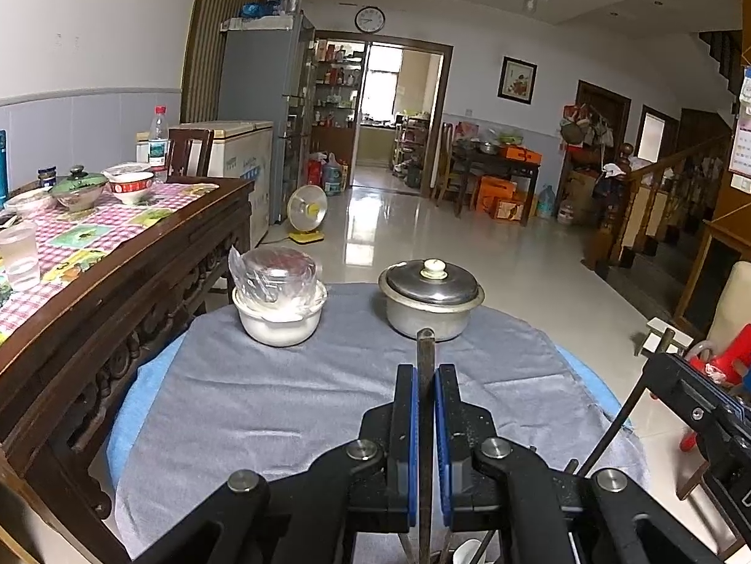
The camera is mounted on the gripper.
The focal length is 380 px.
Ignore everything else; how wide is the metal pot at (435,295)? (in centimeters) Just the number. 19.8
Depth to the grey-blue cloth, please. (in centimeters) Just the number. 50.8
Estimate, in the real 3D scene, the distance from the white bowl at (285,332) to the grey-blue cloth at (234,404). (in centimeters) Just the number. 17.0
